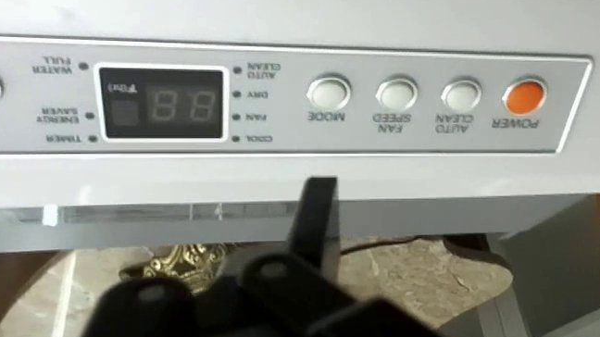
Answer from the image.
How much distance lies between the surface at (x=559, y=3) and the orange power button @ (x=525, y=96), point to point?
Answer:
40 mm
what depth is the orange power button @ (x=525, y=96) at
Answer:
254 mm
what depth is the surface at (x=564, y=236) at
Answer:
1526 mm
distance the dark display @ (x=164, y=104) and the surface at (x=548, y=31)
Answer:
140 mm
